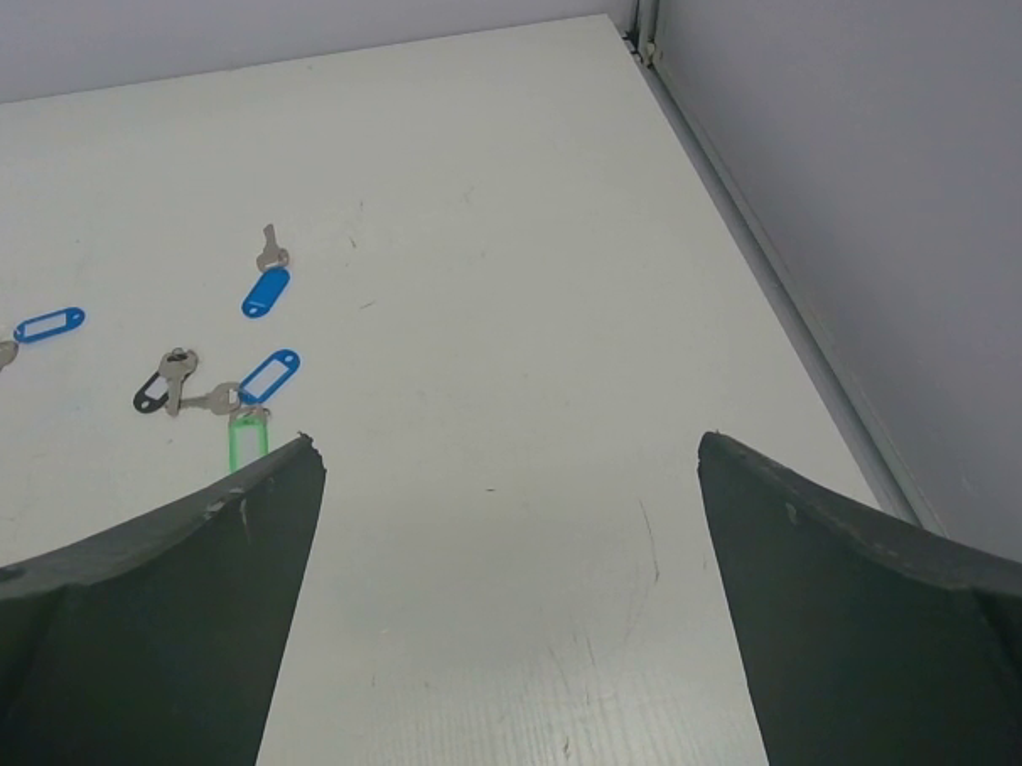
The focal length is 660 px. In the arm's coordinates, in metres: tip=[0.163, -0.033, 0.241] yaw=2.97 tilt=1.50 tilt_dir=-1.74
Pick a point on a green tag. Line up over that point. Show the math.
Green tag: at (248, 427)
Where the gripper would land: (529, 662)
Offset right in the image ≈ -0.182 m
Offset up in the image ≈ 0.143 m
Image right, in the arm's axes = (cos(yaw), sin(yaw)) = (cos(2.97), sin(2.97)) = (-0.985, 0.171)
Image up, in the arm's axes = (-sin(yaw), cos(yaw)) = (-0.171, -0.985)
Move = offset right × image right + offset up × image up = -0.182 × (-0.985, 0.171) + 0.143 × (-0.171, -0.985) = (0.155, -0.172) m
New position = tip + move = (0.163, -0.033) + (0.155, -0.172) = (0.318, -0.205) m
Length of the move = √(0.155² + (-0.172)²) = 0.232 m
Lined up already (within 0.02 m)? 0.232 ≥ 0.02, so no
